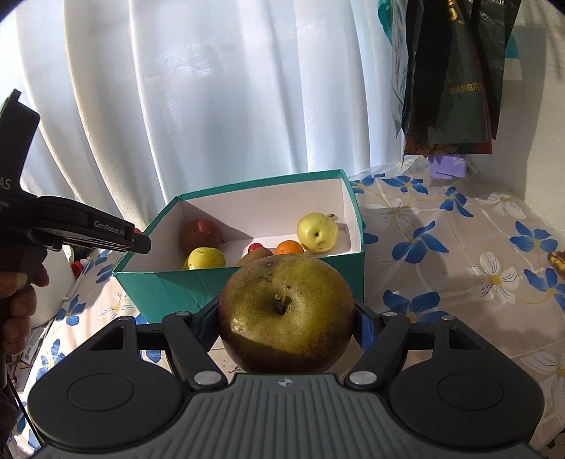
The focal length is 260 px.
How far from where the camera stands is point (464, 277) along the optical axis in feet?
0.96

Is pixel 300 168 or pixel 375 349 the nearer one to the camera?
pixel 375 349

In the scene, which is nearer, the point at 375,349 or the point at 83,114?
the point at 375,349

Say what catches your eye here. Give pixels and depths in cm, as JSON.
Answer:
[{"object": "counter", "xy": [459, 230], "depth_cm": 37.2}, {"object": "big brownish-green apple", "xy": [286, 311], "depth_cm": 10.1}]

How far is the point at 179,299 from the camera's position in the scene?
0.27m

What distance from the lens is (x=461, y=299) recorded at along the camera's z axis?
26.8 cm

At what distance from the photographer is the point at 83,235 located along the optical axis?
12.8cm

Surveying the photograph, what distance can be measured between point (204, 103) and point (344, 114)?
11.77 inches

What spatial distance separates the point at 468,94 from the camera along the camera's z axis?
25.7 cm

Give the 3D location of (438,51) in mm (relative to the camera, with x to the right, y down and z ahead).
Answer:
(211, -257, 249)

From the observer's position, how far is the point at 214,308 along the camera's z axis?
0.11 m

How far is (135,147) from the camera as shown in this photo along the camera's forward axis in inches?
19.18

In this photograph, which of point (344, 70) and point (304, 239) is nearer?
point (304, 239)

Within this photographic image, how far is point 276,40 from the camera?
0.42 metres

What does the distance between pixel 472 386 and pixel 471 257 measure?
357 mm

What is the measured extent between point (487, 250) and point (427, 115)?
9.09 inches

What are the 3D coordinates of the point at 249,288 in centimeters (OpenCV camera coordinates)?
(-1.5, 2.1, 10.7)

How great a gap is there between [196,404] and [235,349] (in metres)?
0.06
